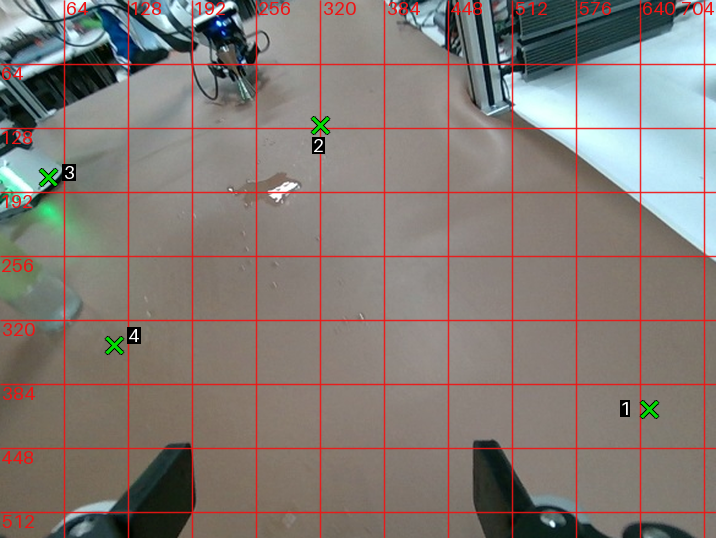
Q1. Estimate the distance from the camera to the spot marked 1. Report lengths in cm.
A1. That's 38.0 centimeters.

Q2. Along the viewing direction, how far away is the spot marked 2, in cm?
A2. The spot marked 2 sits about 92.5 centimeters away.

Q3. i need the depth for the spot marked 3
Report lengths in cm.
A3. Estimated at 116.3 centimeters.

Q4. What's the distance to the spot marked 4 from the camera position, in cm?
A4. It's 67.3 centimeters away.

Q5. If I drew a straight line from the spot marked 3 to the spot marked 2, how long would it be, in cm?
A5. Looks like 72.5 centimeters.

